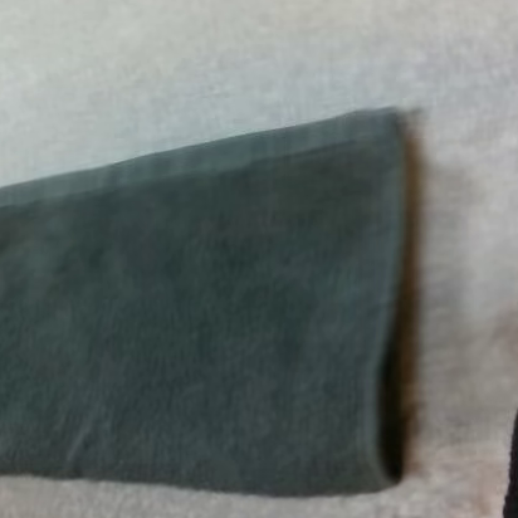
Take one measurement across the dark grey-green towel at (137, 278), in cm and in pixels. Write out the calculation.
Physical span: about 15.2 cm
Endpoints: (134, 481), (140, 157)
Span in pixels = sqrt((140 - 134)^2 + (481 - 157)^2) = 324 px
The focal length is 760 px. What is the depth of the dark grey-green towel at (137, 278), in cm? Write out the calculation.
Depth = focal length * physical span / span in pixels = 760 * 15.2 / 324 = 35.7 cm
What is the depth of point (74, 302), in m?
0.38
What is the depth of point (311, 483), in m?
0.29
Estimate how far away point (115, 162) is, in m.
0.38
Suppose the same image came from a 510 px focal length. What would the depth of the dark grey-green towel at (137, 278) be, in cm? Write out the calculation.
Depth = focal length * physical span / span in pixels = 510 * 15.2 / 324 = 23.9 cm
